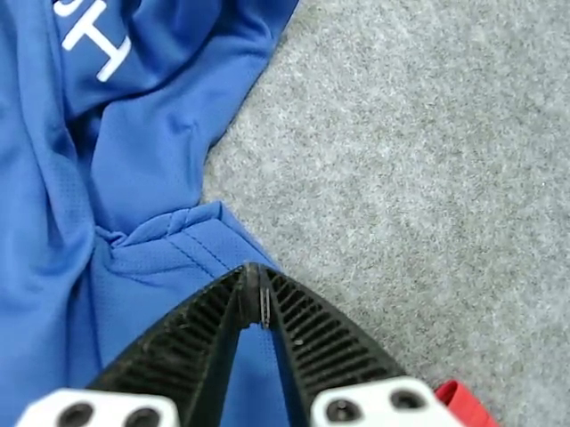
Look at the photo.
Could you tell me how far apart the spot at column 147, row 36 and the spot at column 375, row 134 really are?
0.103 m

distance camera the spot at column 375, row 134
0.184 m

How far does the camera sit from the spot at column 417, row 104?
0.190 m

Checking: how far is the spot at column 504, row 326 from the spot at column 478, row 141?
0.085 m

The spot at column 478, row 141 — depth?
0.192 m

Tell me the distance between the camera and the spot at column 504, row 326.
0.178 m

